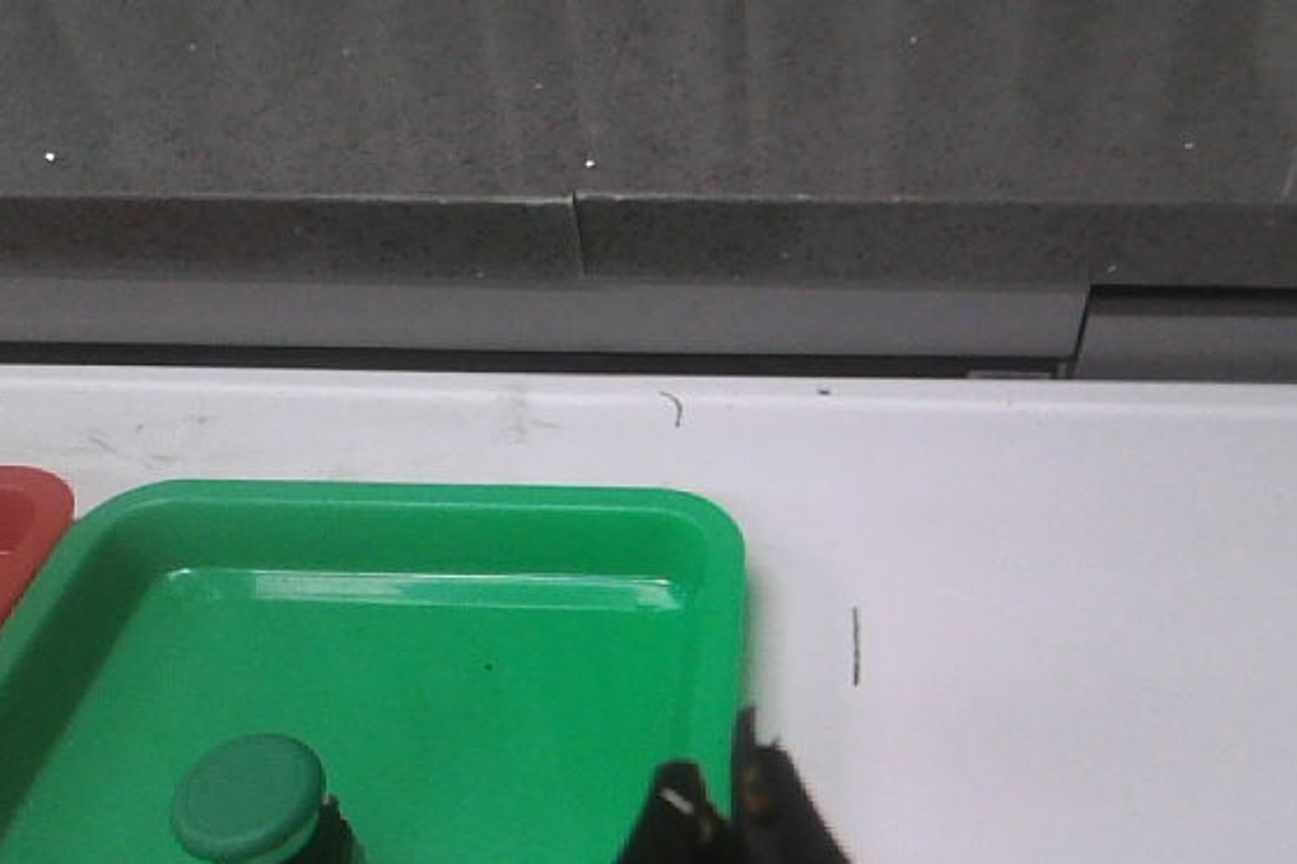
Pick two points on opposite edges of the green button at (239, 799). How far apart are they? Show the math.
Actual size: about 3.5 cm
Opposite edges: (177, 791), (316, 810)
Size in pixels = sqrt((316 - 177)^2 + (810 - 791)^2) = 140 px
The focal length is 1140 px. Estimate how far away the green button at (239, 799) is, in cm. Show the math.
Depth = focal length * actual size / size in pixels = 1140 * 3.5 / 140 = 28.5 cm
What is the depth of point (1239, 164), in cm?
49.3
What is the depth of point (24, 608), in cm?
41.4
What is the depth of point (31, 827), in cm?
37.6
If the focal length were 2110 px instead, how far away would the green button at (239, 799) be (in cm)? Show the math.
Depth = focal length * actual size / size in pixels = 2110 * 3.5 / 140 = 52.8 cm
